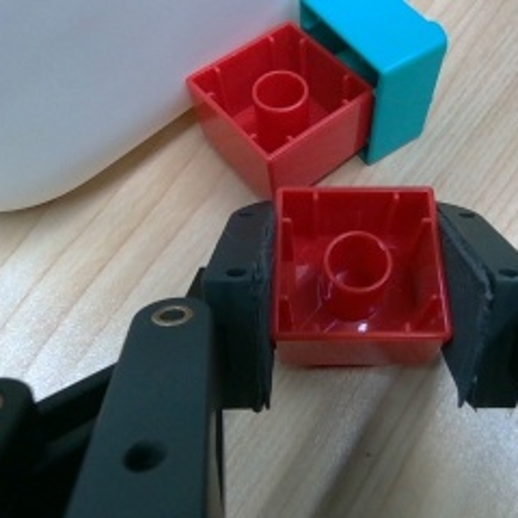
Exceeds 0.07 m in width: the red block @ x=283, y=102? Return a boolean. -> false
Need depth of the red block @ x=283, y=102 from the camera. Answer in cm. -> 11.7
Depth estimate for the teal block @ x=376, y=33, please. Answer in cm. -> 10.5
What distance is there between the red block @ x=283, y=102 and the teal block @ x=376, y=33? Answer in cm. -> 2.7
